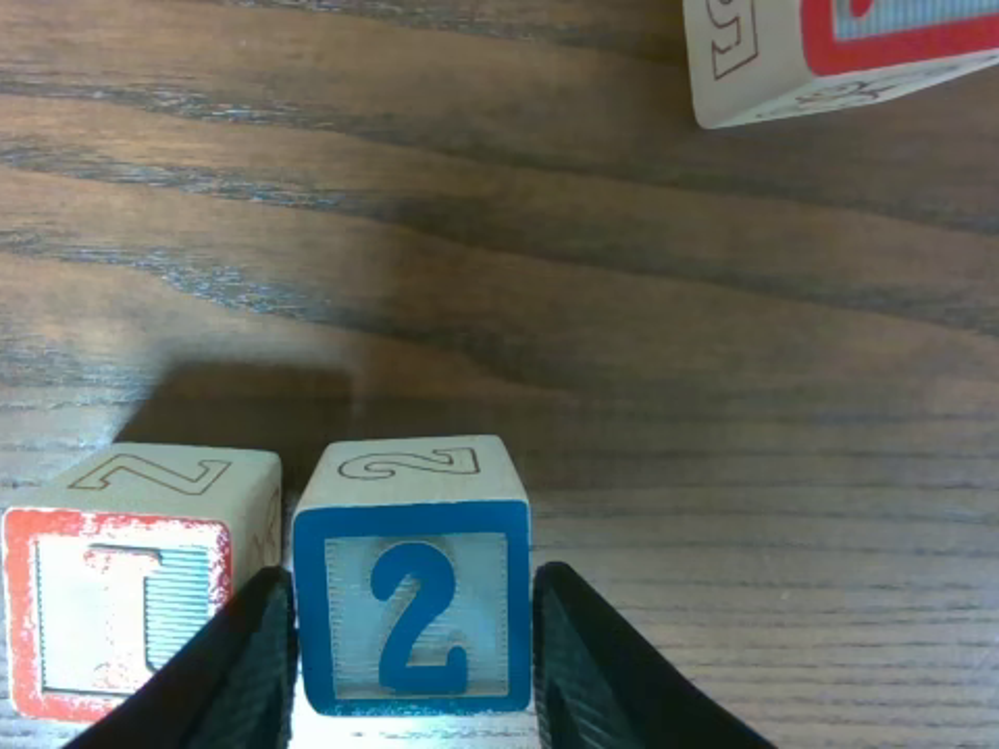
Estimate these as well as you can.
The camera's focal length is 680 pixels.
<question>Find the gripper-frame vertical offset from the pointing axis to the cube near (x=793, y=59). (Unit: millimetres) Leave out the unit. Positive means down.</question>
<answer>-72</answer>
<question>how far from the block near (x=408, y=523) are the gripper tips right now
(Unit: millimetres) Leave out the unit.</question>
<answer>20</answer>
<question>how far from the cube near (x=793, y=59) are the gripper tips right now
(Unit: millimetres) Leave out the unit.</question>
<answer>85</answer>
